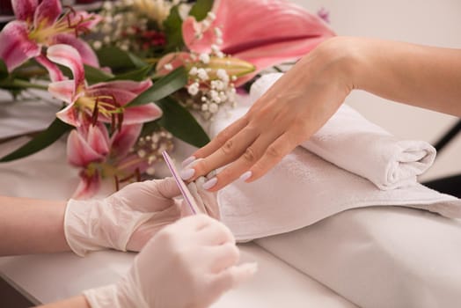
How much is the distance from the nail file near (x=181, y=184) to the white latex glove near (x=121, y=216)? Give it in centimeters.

Approx. 13.0cm.

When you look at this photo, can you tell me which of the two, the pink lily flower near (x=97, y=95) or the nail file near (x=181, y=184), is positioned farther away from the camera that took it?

The pink lily flower.

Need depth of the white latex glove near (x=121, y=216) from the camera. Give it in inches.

Approx. 41.9in.

